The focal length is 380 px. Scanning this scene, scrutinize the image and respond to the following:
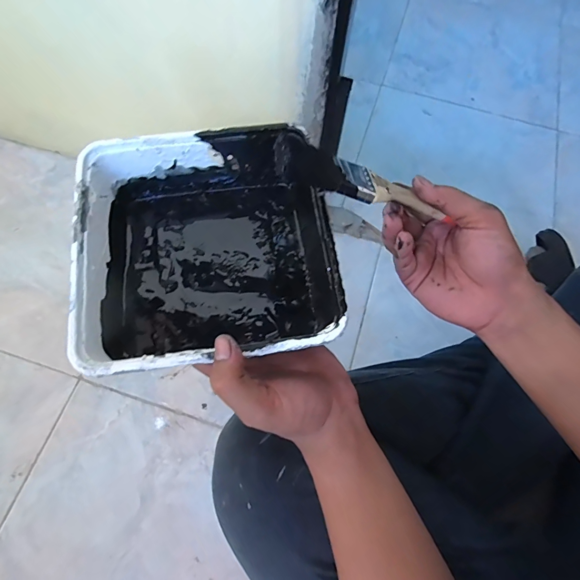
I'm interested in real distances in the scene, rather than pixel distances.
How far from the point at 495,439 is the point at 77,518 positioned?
1.799ft

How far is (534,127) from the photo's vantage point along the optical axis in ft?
2.666

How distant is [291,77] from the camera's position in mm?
454

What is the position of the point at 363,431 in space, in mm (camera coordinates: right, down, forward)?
(59, 113, 300)

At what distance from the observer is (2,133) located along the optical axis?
2.421 feet

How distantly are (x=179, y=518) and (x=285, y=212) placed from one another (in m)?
0.440

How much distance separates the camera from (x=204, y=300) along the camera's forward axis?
0.335 meters

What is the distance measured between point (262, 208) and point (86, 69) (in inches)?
17.50

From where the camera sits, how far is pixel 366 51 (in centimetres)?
89.0

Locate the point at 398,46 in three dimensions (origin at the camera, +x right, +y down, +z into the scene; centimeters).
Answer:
(26.2, -59.0, 91.1)

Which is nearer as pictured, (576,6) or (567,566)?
(567,566)

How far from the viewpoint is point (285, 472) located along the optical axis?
328 mm

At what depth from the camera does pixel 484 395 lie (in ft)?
1.594

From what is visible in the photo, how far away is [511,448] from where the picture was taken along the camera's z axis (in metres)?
0.441

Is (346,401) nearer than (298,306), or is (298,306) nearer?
(346,401)

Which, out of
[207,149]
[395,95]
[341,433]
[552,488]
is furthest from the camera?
[395,95]

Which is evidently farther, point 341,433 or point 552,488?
point 552,488

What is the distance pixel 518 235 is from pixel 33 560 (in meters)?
0.921

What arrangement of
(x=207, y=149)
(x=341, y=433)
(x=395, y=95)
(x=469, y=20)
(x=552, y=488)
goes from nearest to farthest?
(x=341, y=433), (x=207, y=149), (x=552, y=488), (x=395, y=95), (x=469, y=20)

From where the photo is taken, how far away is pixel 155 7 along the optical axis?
43.9 centimetres

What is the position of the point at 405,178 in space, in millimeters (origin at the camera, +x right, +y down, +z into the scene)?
(231, -224, 756)

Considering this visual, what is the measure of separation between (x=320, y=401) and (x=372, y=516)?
0.094m

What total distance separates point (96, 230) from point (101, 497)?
15.85 inches
